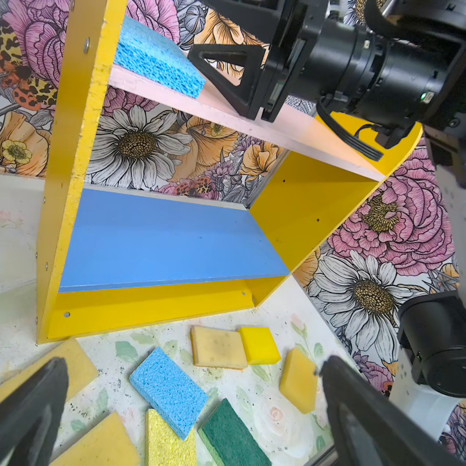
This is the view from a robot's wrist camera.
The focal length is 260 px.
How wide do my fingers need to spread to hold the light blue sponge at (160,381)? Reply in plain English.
The light blue sponge at (160,381) is roughly 7.4 centimeters across.
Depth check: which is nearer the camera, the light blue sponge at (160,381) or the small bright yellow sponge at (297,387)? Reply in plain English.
Of the light blue sponge at (160,381) and the small bright yellow sponge at (297,387), the lower depth value goes to the light blue sponge.
